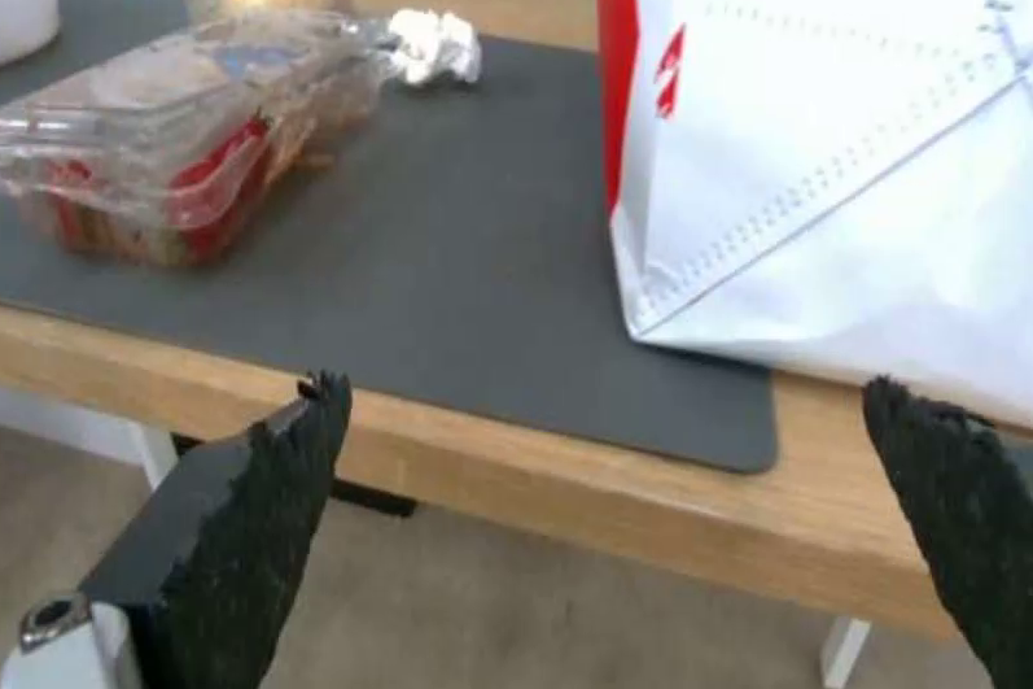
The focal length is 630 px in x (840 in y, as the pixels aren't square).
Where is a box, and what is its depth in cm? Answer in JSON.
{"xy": [170, 127], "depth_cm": 27.3}
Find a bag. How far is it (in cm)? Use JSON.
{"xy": [907, 151], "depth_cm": 19.7}
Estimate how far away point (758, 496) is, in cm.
21.0
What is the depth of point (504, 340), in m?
0.260
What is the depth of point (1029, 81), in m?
0.180
